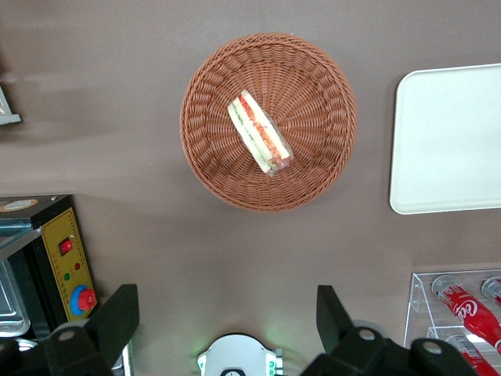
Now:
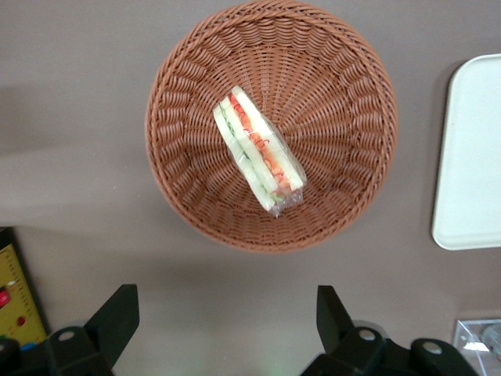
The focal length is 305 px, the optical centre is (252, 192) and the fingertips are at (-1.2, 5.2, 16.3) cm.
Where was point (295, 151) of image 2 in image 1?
[286, 137]
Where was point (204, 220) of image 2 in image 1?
[219, 187]
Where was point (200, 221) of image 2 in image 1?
[216, 187]
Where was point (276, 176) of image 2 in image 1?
[271, 150]
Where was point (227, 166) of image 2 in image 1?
[236, 148]
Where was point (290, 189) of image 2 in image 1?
[281, 158]
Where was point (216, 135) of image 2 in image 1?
[229, 125]
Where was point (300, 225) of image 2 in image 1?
[290, 192]
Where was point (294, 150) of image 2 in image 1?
[285, 136]
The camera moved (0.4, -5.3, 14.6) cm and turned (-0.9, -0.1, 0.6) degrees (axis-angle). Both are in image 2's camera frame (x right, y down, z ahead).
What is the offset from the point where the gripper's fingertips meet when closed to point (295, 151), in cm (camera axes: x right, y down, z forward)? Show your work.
In image 1: (286, 137)
Lens distortion: small
Corrected for the turn = (286, 137) rotated by (0.9, 0.1, -0.6) degrees = (286, 132)
Disparity in y = 132 − 151 = -19 px
Pixels from centre = 132 − 192 = -60 px
Depth = (focal length × move down − pixels from centre × move ahead) / disparity = (305 × (-5.3) − (-60) × 14.6) / (-19) = (-1616.5 − (-876)) / (-19) = -740.5 / (-19) = 39.0 cm
Right of the camera = (x − centre x) × depth / focal length = (295 − 252) × 39.0 / 305 = 5.5 cm
Down from the camera = (y − centre y) × depth / focal length = (151 − 192) × 39.0 / 305 = -5.2 cm
Offset = (right, down, depth) − fingertips = (5.5, -5.2, 39.0) − (-1.2, 5.2, 16.3) = (6.7, -10.4, 22.7) cm
Between the fingers? no
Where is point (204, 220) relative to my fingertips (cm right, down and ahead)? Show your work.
In image 1: (219, 187)
Lens distortion: small
Corrected for the turn = (219, 187) rotated by (0.9, 0.1, -0.6) degrees = (219, 183)
Disparity in y = 183 − 220 = -37 px
Pixels from centre = 183 − 192 = -9 px
Depth = (focal length × move down − pixels from centre × move ahead) / disparity = (305 × (-5.3) − (-9) × 14.6) / (-37) = (-1616.5 − (-131.4)) / (-37) = -1485.1 / (-37) = 40.1 cm
Right of the camera = (x − centre x) × depth / focal length = (204 − 252) × 40.1 / 305 = -6.3 cm
Down from the camera = (y − centre y) × depth / focal length = (220 − 192) × 40.1 / 305 = 3.7 cm
Offset = (right, down, depth) − fingertips = (-6.3, 3.7, 40.1) − (-1.2, 5.2, 16.3) = (-5.1, -1.5, 23.8) cm
Between the fingers? no
